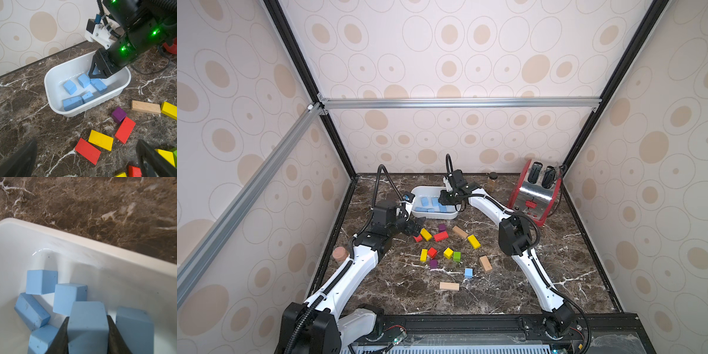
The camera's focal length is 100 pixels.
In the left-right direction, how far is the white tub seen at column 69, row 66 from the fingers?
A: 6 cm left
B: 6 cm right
A
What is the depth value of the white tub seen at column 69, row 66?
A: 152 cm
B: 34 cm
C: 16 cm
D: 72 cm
B
